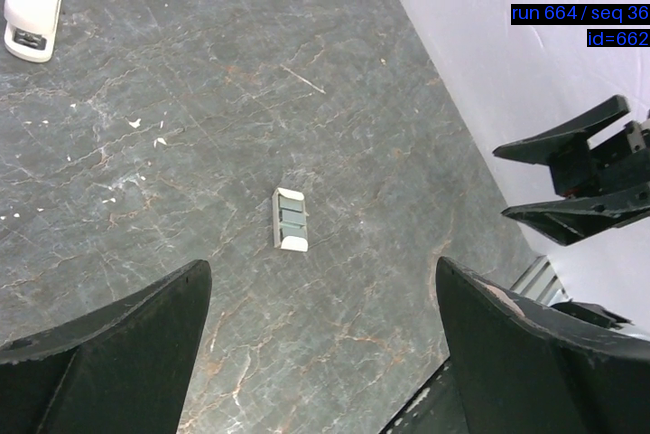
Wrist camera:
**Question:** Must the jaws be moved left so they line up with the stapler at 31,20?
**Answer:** yes

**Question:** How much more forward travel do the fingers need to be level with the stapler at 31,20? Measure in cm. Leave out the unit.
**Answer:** 20.7

